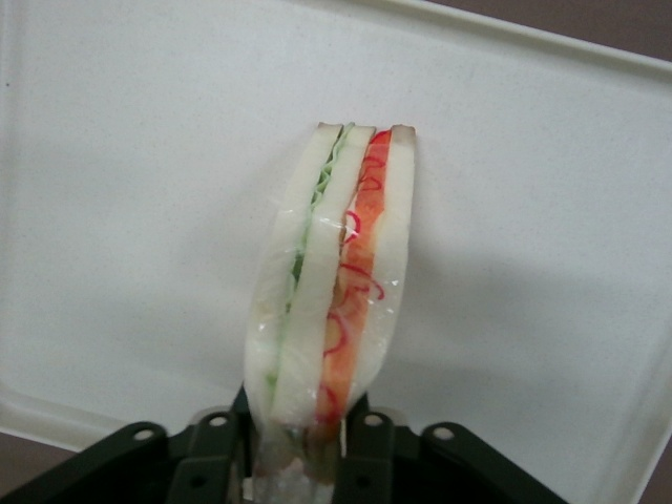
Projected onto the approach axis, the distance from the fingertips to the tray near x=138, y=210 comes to 6.1 cm.
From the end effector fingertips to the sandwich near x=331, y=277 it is 5.3 cm.
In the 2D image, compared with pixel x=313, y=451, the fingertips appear higher.
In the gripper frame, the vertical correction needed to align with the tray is 6.8 cm up.
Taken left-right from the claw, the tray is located 9.2 cm to the left.
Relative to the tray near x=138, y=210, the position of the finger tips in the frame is lower.
